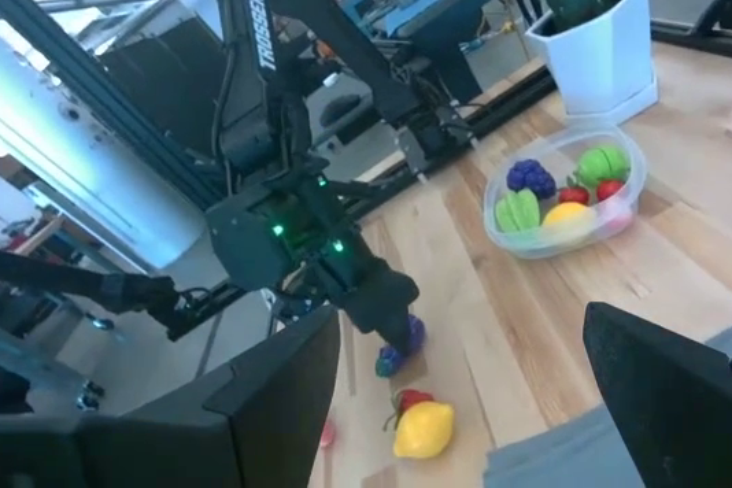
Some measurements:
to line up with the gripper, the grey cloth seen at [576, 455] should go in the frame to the left.
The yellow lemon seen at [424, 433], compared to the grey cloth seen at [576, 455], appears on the left side in the image.
